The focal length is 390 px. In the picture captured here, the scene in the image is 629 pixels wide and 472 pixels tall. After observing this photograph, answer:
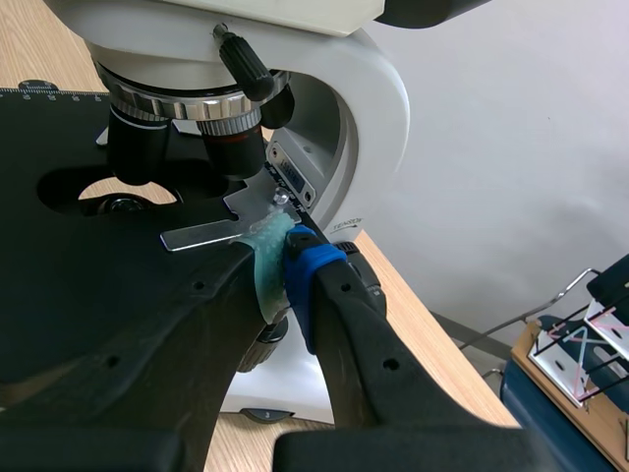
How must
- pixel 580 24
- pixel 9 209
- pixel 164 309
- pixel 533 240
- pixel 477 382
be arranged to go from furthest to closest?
pixel 533 240
pixel 580 24
pixel 477 382
pixel 9 209
pixel 164 309

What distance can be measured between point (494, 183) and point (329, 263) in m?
1.064

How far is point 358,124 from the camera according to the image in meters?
0.167

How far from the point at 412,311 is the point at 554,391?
0.709 meters

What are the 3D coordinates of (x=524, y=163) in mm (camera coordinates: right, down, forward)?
(527, -182, 989)

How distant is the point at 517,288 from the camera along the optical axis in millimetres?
1281

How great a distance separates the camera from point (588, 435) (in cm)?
88.4

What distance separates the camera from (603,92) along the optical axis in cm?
84.1

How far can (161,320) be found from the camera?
0.251ft

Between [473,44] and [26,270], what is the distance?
92.0cm

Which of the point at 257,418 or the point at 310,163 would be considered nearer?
the point at 310,163

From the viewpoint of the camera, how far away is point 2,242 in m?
0.126

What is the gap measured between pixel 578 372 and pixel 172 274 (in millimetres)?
1184

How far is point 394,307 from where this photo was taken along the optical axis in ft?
1.514

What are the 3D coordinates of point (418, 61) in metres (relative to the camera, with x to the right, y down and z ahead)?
(0.221, -0.391, 0.867)

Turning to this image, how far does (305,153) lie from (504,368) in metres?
0.963

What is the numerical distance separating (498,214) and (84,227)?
1.146 m

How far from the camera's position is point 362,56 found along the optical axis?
0.449 ft

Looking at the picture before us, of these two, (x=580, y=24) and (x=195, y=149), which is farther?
(x=580, y=24)

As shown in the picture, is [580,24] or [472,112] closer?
[580,24]

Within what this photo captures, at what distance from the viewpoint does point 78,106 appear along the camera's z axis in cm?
18.0

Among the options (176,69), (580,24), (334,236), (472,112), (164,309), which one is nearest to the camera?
(164,309)

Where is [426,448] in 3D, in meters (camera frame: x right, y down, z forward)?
(0.012, 0.024, 0.043)
